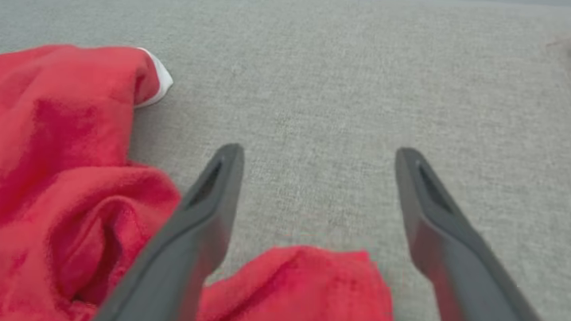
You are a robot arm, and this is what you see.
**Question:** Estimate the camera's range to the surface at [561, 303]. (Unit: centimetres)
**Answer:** 12.8 centimetres.

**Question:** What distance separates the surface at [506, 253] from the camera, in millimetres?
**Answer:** 141 millimetres.

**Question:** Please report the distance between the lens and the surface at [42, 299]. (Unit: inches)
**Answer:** 5.0 inches.

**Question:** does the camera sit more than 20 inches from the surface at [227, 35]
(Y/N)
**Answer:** N.

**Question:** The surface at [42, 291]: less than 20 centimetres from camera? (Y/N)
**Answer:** Y.

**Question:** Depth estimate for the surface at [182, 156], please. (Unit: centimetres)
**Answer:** 19.4 centimetres.

